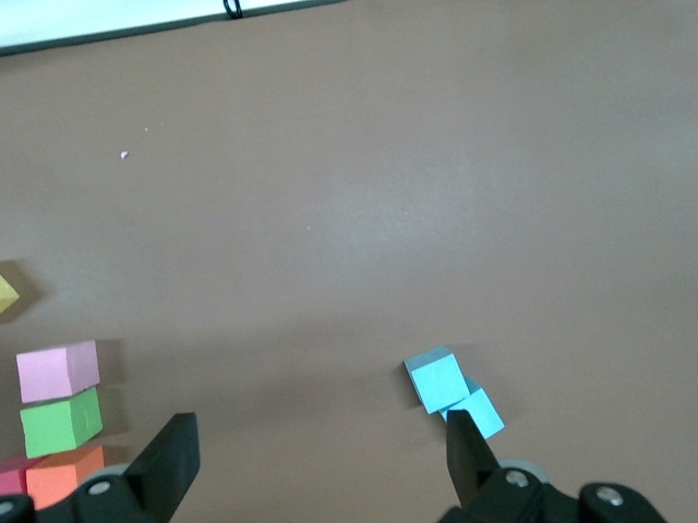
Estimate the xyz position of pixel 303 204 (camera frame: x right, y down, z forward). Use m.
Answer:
(-0.066, -0.081, 0.583)

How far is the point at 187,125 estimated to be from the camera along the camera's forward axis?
0.578 metres

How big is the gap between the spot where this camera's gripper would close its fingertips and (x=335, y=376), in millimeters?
431

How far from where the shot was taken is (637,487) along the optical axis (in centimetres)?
59.5

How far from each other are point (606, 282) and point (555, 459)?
10.28 inches

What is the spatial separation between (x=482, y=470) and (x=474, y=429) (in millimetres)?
19

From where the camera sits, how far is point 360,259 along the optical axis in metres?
0.586

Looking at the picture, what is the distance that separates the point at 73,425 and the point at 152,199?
0.301m

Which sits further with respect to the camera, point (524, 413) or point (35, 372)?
point (524, 413)

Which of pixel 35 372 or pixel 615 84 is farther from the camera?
pixel 615 84

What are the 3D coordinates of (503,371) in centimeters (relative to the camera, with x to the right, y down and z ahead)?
(21.3, 15.2, 59.1)

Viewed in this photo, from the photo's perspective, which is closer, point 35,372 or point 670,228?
point 35,372

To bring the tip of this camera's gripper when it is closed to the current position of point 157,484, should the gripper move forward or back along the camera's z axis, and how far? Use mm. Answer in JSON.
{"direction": "back", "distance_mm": 47}

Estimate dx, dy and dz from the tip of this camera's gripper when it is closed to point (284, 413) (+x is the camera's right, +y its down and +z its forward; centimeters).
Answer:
(-8.2, 14.8, 41.7)

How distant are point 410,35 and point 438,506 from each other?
66.3 cm

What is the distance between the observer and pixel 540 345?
59.3 cm

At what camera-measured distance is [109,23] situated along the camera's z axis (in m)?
0.573

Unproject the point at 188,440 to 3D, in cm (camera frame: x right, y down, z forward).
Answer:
(-5.5, 5.9, 14.0)

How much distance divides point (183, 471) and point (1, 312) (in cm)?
60.3

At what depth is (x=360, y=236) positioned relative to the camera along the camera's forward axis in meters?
0.586

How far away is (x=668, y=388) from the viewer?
59.8 centimetres

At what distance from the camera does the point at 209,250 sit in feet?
1.897

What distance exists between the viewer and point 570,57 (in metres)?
0.598

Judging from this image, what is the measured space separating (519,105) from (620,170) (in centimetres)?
17.2

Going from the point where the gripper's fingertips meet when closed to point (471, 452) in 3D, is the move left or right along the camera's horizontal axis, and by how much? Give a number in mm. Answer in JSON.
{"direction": "right", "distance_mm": 45}
